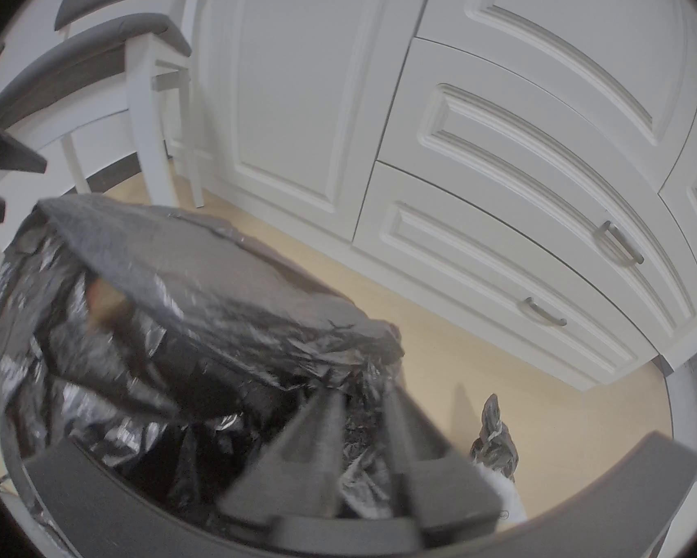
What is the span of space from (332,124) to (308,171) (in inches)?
4.14

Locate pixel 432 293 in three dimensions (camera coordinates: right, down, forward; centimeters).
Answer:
(17.7, 3.2, 42.5)

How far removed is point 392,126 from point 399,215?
142 mm

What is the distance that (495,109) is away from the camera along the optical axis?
176 mm

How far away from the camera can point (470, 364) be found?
1.305ft

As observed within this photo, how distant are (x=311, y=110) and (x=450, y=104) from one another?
218 millimetres

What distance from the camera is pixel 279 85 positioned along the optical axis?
275 mm

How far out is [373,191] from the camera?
0.337m

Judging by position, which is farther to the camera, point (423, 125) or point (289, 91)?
point (289, 91)

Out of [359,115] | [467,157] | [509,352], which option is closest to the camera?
[467,157]

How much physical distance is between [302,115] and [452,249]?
0.346 m

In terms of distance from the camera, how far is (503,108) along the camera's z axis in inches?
6.70

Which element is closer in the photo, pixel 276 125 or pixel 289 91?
pixel 289 91

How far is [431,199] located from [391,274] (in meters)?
0.190

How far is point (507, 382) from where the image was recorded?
1.241 ft

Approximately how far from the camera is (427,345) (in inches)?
16.27

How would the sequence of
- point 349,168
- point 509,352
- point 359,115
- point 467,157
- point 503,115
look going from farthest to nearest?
1. point 509,352
2. point 349,168
3. point 359,115
4. point 467,157
5. point 503,115

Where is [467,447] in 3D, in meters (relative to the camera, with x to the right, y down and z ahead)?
(0.208, 0.303, 0.284)

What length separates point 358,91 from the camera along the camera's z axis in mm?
238

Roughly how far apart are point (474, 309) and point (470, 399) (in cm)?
18.2

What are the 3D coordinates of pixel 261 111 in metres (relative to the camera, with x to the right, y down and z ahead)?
(-0.171, -0.320, 0.323)

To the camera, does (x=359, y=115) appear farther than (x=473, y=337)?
No

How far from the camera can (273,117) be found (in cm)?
32.4
